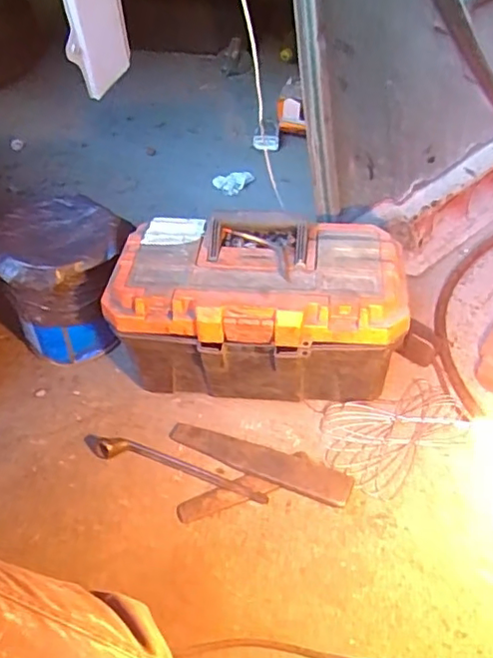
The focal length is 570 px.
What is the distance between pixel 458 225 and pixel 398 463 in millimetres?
527

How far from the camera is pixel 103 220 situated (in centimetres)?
84.0

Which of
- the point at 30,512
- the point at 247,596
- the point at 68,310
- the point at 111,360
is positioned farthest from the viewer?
the point at 111,360

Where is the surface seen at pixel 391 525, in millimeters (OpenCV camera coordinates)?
(178, 240, 709)

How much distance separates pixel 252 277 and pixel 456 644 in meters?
0.468

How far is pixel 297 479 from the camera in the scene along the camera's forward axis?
0.736 meters

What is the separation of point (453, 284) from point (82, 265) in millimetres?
639

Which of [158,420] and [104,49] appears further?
[104,49]

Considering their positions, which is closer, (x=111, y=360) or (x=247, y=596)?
(x=247, y=596)

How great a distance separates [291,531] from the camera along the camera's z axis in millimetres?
711

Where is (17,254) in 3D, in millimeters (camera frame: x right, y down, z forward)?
(-310, -102, 784)

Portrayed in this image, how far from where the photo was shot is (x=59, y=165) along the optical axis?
135.2 cm

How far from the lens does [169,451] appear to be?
795 mm

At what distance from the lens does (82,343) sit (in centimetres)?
89.2

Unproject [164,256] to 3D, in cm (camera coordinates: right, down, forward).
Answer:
(-11.0, -9.8, 77.1)

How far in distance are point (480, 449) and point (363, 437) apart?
15.3cm

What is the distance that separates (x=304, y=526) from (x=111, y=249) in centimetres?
44.7

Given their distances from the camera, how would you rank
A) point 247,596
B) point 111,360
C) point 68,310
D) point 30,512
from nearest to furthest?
1. point 247,596
2. point 30,512
3. point 68,310
4. point 111,360

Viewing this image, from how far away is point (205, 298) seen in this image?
71.5 cm

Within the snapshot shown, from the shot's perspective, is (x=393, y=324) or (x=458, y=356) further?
(x=458, y=356)

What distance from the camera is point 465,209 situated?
1082mm

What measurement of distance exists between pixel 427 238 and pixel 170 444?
1.877 ft

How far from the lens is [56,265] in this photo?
77.8cm
